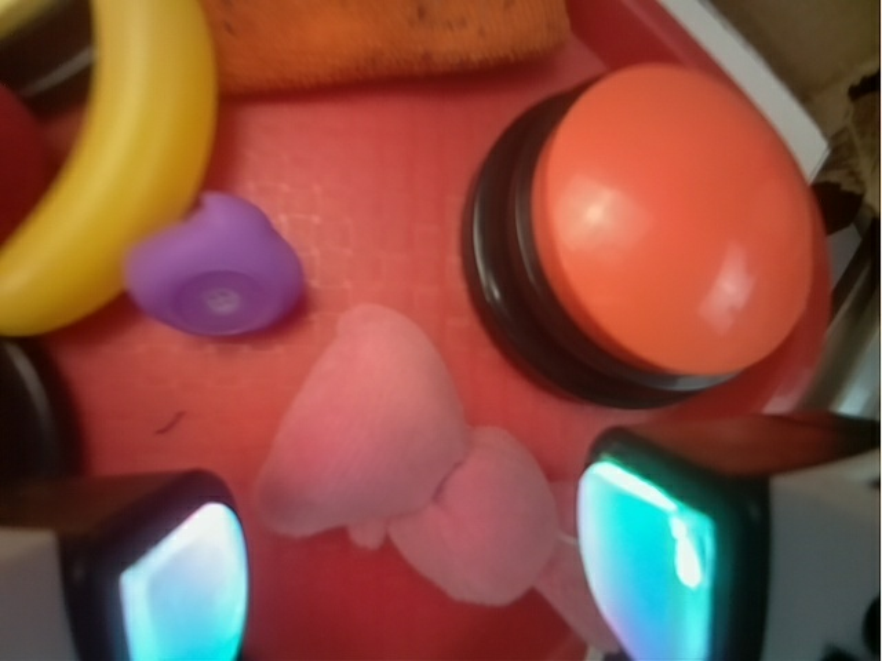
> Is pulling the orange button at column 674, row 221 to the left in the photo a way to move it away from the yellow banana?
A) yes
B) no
B
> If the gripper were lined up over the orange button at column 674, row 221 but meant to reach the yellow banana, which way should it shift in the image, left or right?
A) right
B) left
B
